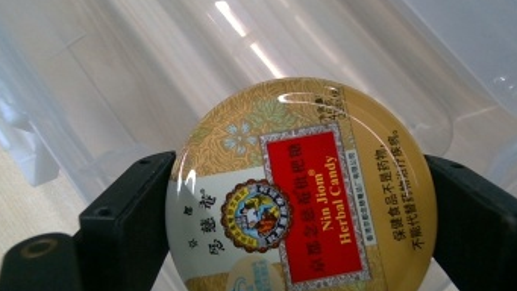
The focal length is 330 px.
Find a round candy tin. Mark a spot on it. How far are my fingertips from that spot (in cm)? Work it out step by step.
Where the fingertips would meet: at (287, 172), depth ≈ 11.2 cm
Round candy tin: at (300, 203), depth ≈ 8.0 cm
Forward = object depth − fingertip depth = 8.0 − 11.2 = -3.2 cm
Right of the fingertips ≈ 0.1 cm
Down from the fingertips ≈ 0.5 cm
Distance = √(forward² + right² + down²) = √((-3.2)² + 0.1² + 0.5²) = 3.2 cm
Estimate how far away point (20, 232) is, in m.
0.197
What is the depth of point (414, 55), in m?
0.226
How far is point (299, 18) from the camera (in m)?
0.228
